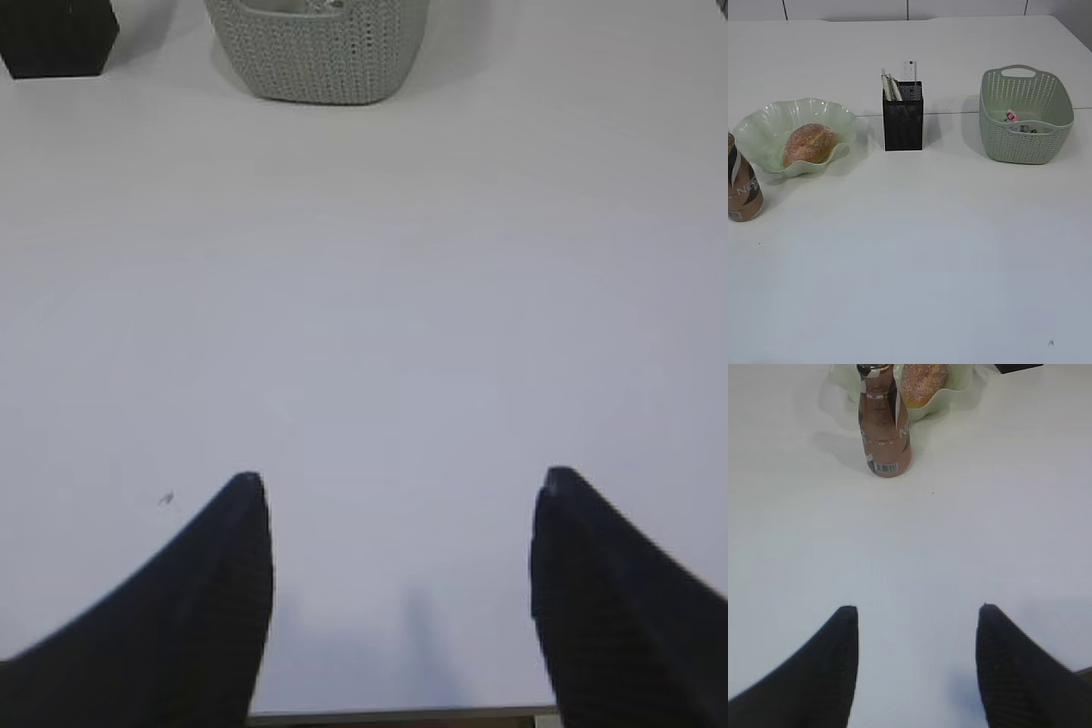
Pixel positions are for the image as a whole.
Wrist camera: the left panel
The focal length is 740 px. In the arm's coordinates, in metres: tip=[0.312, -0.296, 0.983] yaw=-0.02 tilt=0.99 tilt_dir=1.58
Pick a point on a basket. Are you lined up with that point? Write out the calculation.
Basket: at (317, 45)
Going straight down, the gripper lands at: (413, 682)
Offset right in the picture ≈ -0.055 m
Offset up in the picture ≈ 0.391 m
Picture right, in the arm's axes = (cos(yaw), sin(yaw)) = (cos(-0.02), sin(-0.02)) = (1.000, -0.020)
Picture up, in the arm's axes = (-sin(yaw), cos(yaw)) = (0.020, 1.000)
Move = offset right · picture right + offset up · picture up = -0.055 · (1.000, -0.020) + 0.391 · (0.020, 1.000) = (-0.047, 0.392) m
New position = tip + move = (0.312, -0.296) + (-0.047, 0.392) = (0.265, 0.096) m
Distance to move = √((-0.047)² + 0.392²) = 0.395 m
Lined up (within 0.02 m)? 0.395 ≥ 0.02, so no
